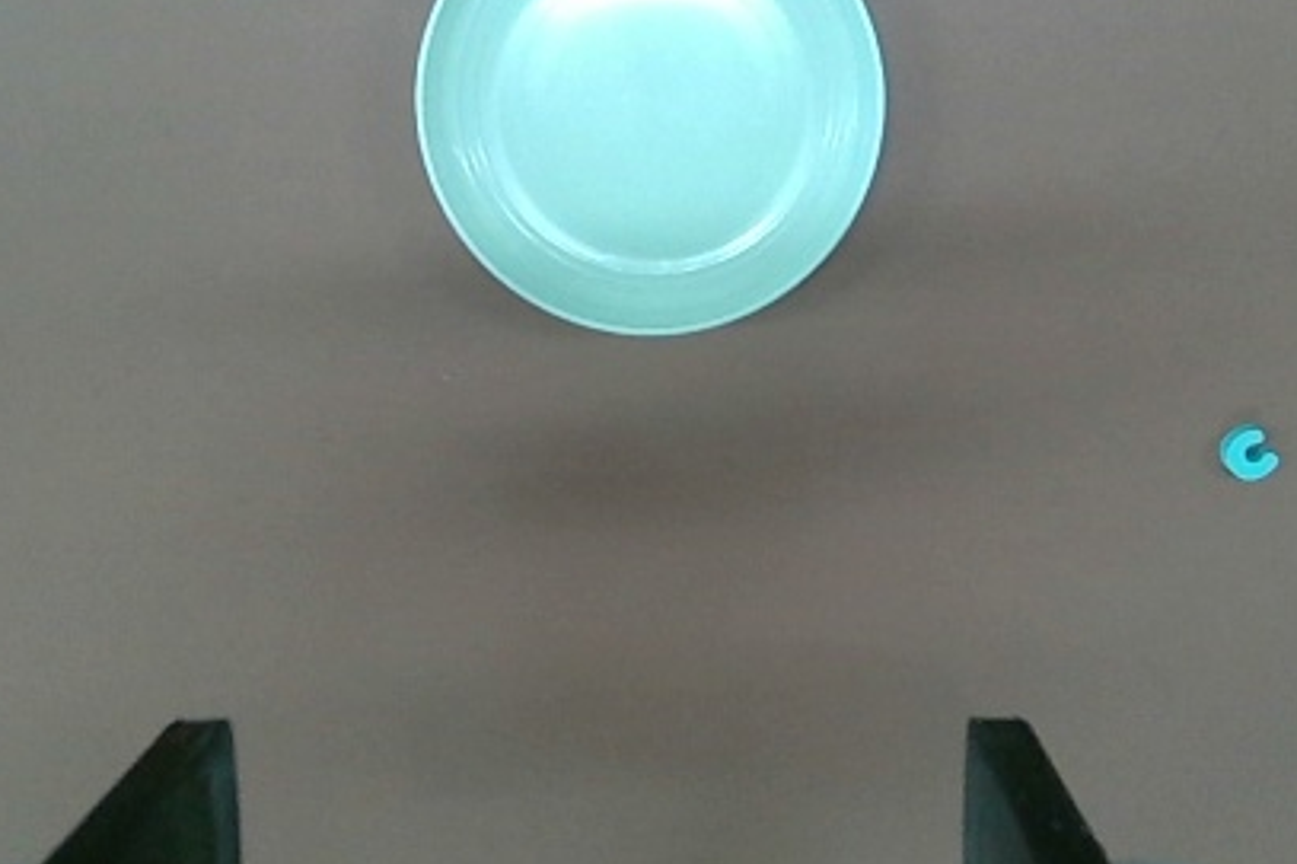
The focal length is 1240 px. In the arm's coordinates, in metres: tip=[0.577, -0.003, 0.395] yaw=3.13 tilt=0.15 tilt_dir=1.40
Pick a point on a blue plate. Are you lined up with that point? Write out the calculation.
Blue plate: at (648, 65)
Spot straight below the gripper: (679, 209)
Offset right in the image ≈ -0.013 m
Offset up in the image ≈ 0.063 m
Image right, in the arm's axes = (cos(yaw), sin(yaw)) = (cos(3.13), sin(3.13)) = (-1.000, 0.012)
Image up, in the arm's axes = (-sin(yaw), cos(yaw)) = (-0.012, -1.000)
Move = offset right × image right + offset up × image up = -0.013 × (-1.000, 0.012) + 0.063 × (-0.012, -1.000) = (0.012, -0.063) m
Goal = tip + move = (0.577, -0.003) + (0.012, -0.063) = (0.589, -0.066) m
Length of the move = √(0.012² + (-0.063)²) = 0.064 m
Lined up (within 0.02 m)? 0.064 ≥ 0.02, so no
